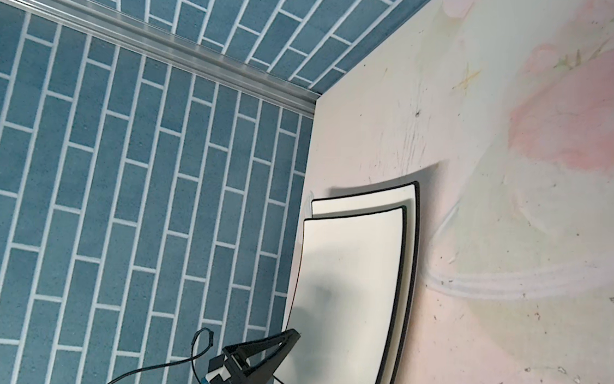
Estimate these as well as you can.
viewer distance to the surface at (287, 24):
574 mm
more distant of the surface at (240, 205) / the surface at (597, 42):
The surface at (240, 205)
the surface at (84, 118) observed depth:
573 mm
dist the surface at (28, 121) to the surface at (240, 205):
341 mm
